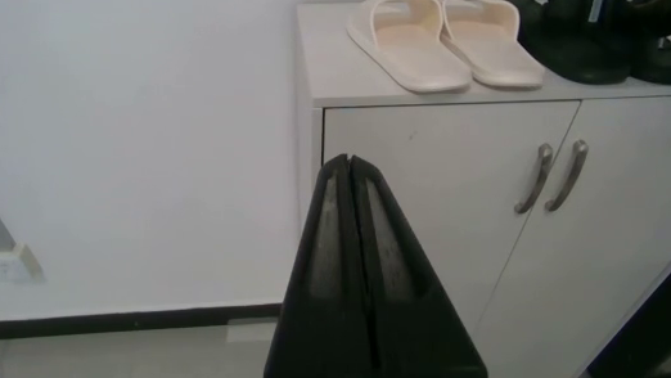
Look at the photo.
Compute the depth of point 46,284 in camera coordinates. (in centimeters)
It's roughly 77 centimeters from the lens.

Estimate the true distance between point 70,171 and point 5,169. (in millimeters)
The distance is about 92 millimeters.

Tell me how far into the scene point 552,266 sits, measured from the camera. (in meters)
Its depth is about 0.53 meters.

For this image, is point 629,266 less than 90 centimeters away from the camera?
Yes.

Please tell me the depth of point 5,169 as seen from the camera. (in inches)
Estimated at 24 inches.

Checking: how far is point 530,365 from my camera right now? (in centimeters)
About 72 centimeters from the camera.

